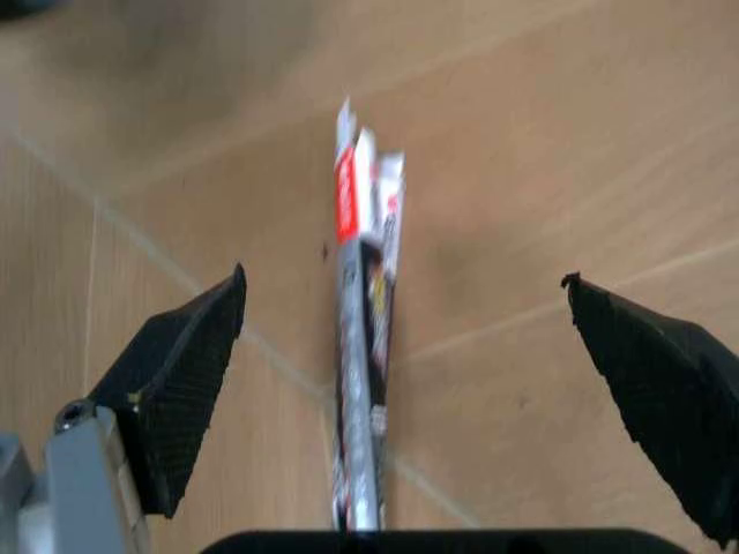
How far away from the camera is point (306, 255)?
231mm

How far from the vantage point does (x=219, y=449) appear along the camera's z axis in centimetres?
21.0

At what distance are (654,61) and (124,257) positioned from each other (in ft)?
1.157

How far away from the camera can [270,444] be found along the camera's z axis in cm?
20.5

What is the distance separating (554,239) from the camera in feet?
0.677

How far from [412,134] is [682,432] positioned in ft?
0.623

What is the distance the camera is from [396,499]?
0.613 feet

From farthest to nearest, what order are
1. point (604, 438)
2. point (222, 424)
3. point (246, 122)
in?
point (246, 122) > point (222, 424) > point (604, 438)

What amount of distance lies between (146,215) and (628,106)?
31.5cm

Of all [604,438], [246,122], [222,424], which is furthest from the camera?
[246,122]

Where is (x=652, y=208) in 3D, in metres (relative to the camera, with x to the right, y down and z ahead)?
(0.156, -0.030, 0.202)

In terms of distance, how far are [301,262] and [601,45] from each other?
21.3 cm

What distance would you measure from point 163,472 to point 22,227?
304 millimetres

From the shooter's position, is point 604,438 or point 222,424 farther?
point 222,424

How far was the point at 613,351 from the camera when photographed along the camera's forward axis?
0.326 feet

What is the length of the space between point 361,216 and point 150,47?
240mm

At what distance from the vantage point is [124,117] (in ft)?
0.951

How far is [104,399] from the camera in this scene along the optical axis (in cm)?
7.1

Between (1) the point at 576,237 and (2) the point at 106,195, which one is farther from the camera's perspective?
(2) the point at 106,195

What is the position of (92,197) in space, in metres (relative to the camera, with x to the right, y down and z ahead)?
(-0.201, -0.046, 0.274)

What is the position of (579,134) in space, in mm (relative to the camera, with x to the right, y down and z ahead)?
(126, -65, 220)

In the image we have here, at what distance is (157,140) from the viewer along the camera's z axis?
277 millimetres

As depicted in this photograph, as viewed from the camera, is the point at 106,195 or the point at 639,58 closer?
the point at 639,58
